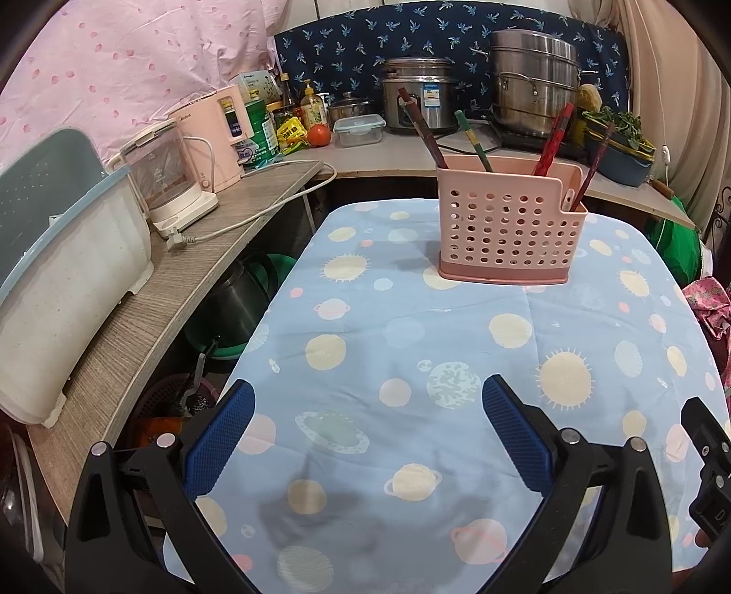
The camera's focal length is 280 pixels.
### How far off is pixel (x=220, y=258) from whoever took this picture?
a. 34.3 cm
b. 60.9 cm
a

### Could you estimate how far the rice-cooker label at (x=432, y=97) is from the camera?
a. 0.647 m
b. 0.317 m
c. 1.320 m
a

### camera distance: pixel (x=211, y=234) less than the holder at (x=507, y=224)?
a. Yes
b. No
b

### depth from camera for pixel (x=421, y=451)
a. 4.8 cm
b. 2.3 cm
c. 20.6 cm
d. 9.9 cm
c

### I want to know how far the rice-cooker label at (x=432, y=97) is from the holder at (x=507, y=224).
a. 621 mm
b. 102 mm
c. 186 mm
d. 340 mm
a

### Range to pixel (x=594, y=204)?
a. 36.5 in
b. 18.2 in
b

